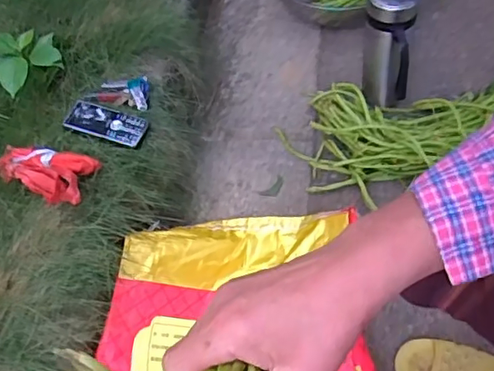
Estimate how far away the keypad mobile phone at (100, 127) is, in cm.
86.3
